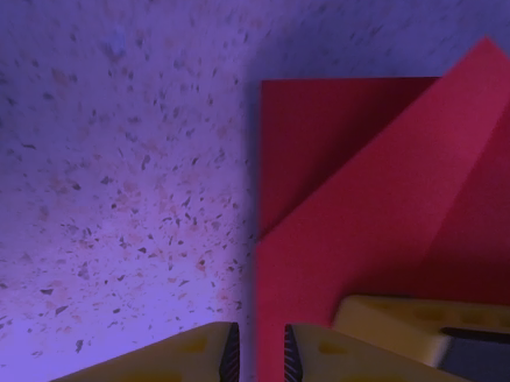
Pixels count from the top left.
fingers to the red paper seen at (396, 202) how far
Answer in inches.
2.8
